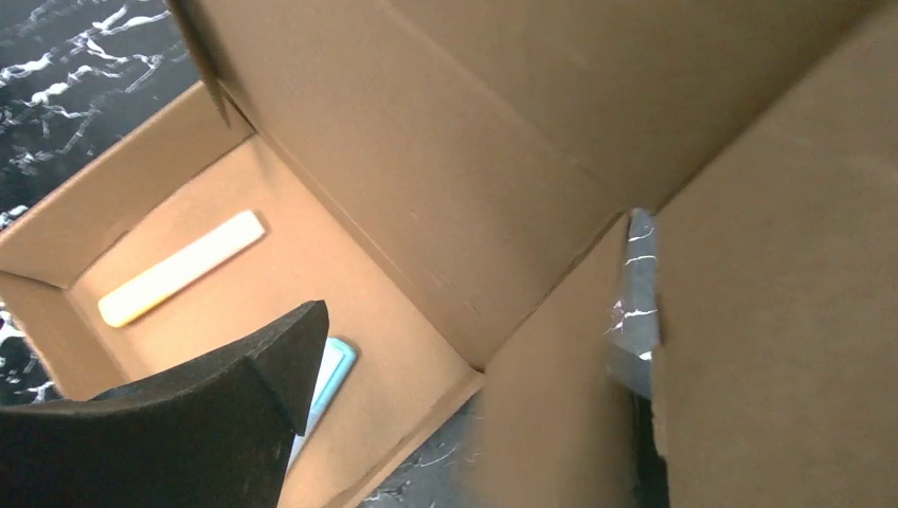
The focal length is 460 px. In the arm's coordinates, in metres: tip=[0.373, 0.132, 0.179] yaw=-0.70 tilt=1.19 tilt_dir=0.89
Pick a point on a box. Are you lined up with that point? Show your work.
Box: pixel (444, 145)
Where the gripper would land, going straight down: (446, 360)
Offset right in the image ≈ 0.008 m
Offset up in the image ≈ 0.041 m
Image right, in the arm's axes = (cos(yaw), sin(yaw)) = (cos(-0.70), sin(-0.70)) = (0.765, -0.644)
Image up, in the arm's axes = (-sin(yaw), cos(yaw)) = (0.644, 0.765)
Move = offset right · image right + offset up · image up = 0.008 · (0.765, -0.644) + 0.041 · (0.644, 0.765) = (0.033, 0.026) m
Goal = tip + move = (0.373, 0.132) + (0.033, 0.026) = (0.406, 0.158) m
Length of the move = √(0.033² + 0.026²) = 0.042 m
Lined up (within 0.02 m)? 0.042 ≥ 0.02, so no
